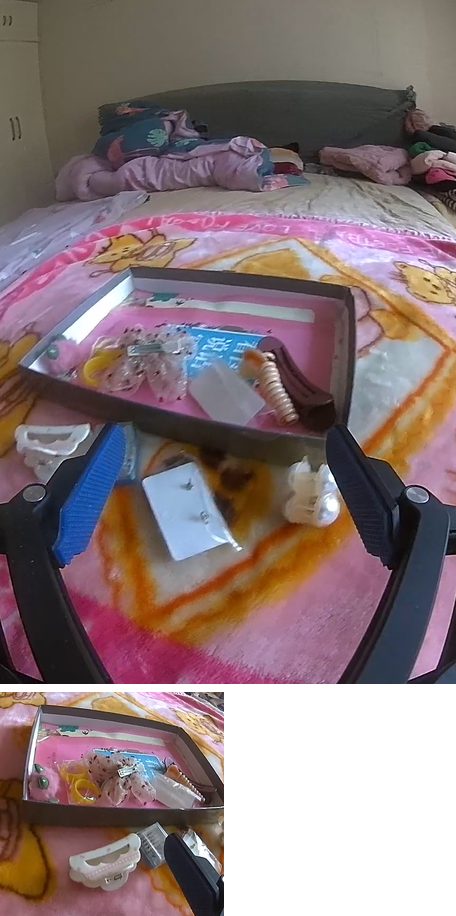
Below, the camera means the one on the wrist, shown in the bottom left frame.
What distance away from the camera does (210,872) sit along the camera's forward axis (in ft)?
0.271

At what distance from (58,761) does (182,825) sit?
0.199 meters

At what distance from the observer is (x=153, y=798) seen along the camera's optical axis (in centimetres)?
27.6

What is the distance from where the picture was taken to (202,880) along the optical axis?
0.079 metres

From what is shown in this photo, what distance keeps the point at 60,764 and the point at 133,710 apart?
0.315 meters

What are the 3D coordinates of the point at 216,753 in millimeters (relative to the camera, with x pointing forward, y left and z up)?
(468, -268, 118)

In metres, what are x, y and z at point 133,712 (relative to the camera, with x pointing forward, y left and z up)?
(0.493, -0.062, 0.230)

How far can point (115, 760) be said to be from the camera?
26.8cm

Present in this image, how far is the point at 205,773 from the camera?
355 mm

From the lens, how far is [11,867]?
0.586ft

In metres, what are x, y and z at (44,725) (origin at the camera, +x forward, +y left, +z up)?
(0.343, 0.119, 0.142)

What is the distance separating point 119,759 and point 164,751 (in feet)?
0.527

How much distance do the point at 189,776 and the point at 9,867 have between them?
1.067 ft

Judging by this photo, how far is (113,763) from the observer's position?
0.858 feet

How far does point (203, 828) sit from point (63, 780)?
0.213 meters

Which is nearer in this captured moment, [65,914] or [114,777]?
[65,914]

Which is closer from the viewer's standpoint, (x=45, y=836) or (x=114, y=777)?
(x=45, y=836)

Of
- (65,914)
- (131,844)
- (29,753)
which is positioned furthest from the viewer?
(29,753)

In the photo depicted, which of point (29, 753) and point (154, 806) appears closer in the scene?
point (29, 753)

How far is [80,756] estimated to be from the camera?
0.311 m

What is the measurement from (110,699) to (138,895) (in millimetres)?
494

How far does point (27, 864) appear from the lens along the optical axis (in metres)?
0.187

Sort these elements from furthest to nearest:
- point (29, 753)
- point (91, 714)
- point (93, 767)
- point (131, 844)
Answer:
point (91, 714) → point (93, 767) → point (29, 753) → point (131, 844)
